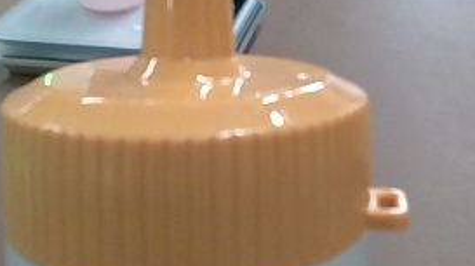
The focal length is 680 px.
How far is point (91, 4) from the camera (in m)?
0.54
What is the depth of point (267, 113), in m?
0.08
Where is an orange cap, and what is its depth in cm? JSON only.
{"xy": [190, 164], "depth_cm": 7.4}
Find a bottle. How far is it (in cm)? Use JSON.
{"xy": [194, 206], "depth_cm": 7.4}
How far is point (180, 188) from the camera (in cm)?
7.4
